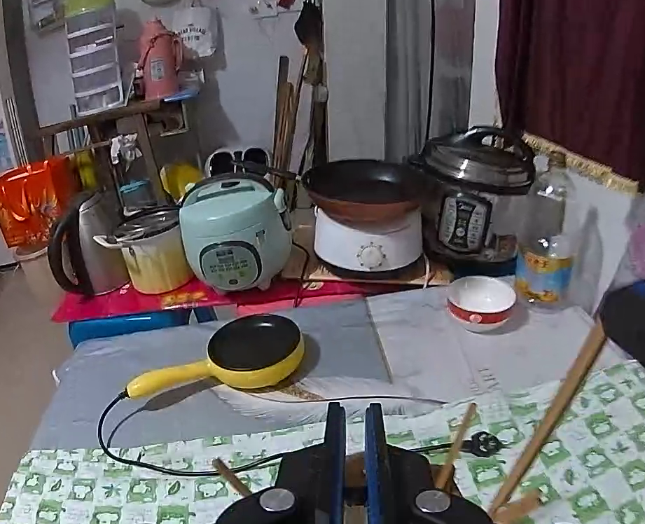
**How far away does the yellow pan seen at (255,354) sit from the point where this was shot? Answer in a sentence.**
The yellow pan seen at (255,354) sits about 630 mm away.

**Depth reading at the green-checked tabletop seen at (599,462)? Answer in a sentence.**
The depth is 407 mm.

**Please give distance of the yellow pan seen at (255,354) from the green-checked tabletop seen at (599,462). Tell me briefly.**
504 mm

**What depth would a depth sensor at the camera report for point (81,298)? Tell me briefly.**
Close to 892 mm.

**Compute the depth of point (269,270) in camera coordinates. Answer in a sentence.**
It's about 831 mm away.

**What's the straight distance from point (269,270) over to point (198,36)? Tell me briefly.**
Roughly 1603 mm in a straight line.

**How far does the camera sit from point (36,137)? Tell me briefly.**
Somewhere near 1859 mm.

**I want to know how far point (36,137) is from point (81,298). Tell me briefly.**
approx 1562 mm

